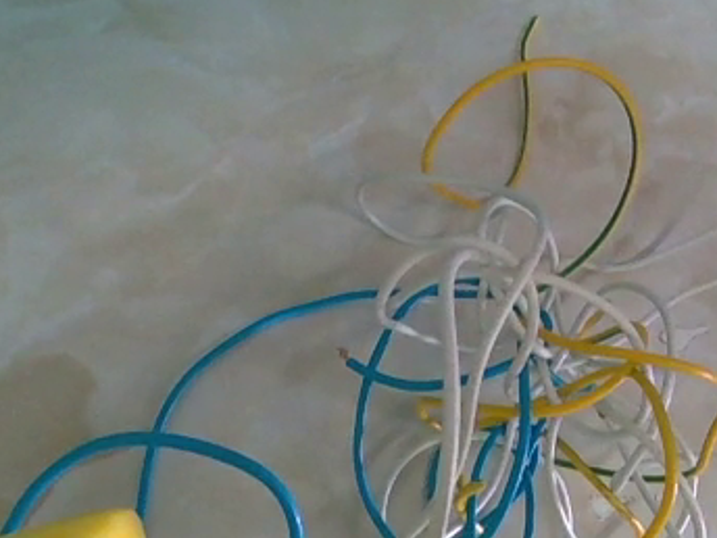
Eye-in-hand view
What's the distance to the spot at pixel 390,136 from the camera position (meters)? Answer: ~0.210 m
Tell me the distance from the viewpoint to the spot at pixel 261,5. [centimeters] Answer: ~21.3 cm
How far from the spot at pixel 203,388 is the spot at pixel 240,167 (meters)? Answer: ~0.053 m
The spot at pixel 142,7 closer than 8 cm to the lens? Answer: no
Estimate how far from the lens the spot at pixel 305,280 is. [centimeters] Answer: ~18.9 cm
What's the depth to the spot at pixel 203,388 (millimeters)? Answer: ~174 mm
